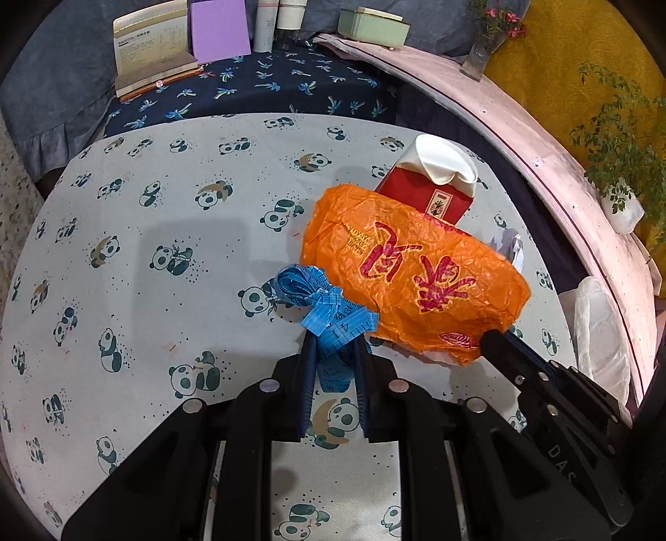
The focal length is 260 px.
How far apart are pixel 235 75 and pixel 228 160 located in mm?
376

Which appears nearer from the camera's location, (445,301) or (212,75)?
(445,301)

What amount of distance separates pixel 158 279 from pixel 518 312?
24.7 cm

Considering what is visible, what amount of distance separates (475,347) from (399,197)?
11.3cm

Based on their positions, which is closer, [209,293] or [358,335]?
[358,335]

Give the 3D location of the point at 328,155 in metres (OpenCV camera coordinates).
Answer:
(-0.006, -0.122, 0.253)

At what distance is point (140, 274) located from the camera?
0.155 meters

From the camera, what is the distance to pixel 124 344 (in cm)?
12.7

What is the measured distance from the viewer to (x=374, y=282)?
0.139 m

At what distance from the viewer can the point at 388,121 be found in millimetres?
650

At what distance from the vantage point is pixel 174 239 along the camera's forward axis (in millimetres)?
174

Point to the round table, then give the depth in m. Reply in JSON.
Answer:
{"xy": [167, 217], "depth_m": 0.183}

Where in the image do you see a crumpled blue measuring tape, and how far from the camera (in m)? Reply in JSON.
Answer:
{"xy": [321, 308], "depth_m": 0.117}

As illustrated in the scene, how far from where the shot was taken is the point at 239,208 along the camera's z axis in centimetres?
20.0

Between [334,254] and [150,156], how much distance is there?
0.256m

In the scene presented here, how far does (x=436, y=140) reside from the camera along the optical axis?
150mm

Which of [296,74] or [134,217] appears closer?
[134,217]

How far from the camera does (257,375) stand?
14.0cm

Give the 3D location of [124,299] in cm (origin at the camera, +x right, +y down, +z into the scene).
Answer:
(-15.5, 2.2, 14.2)
